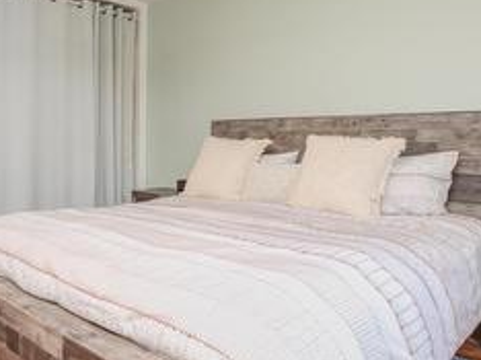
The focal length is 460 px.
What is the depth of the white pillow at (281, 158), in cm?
319.1
